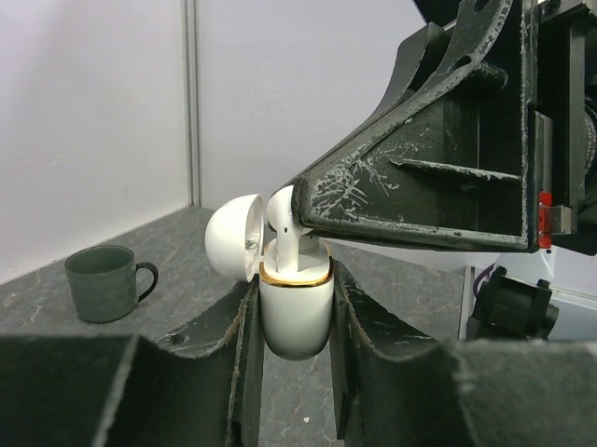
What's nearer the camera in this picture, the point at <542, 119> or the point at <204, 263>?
the point at <542, 119>
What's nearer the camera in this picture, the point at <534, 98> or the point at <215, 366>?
the point at <215, 366>
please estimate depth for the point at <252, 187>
~95.1 centimetres
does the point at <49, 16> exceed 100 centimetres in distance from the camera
no
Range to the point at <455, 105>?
~12.9 centimetres
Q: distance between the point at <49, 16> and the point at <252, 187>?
~51.7 centimetres
